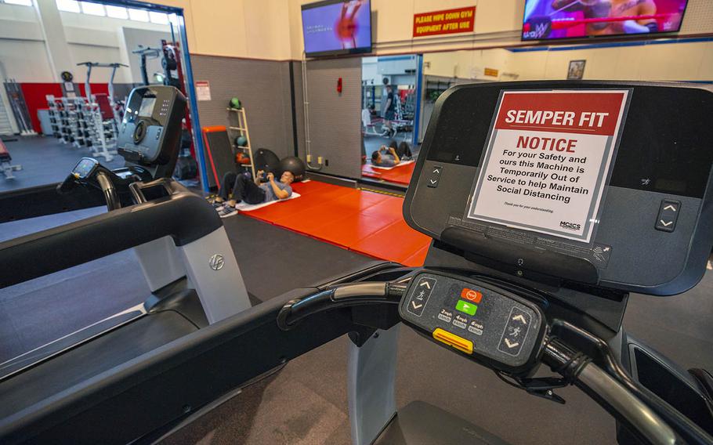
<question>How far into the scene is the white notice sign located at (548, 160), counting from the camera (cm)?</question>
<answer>Its depth is about 67.1cm.</answer>
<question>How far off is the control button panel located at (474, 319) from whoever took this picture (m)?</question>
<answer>The camera is 0.600m from the control button panel located at (474, 319).</answer>
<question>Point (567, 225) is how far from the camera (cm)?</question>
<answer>64.6cm or so.</answer>
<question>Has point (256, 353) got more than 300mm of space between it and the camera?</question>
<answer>Yes.</answer>
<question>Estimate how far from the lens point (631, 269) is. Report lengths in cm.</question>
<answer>Roughly 61.2cm from the viewpoint.</answer>
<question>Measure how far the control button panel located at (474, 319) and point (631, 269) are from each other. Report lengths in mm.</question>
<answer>254mm</answer>
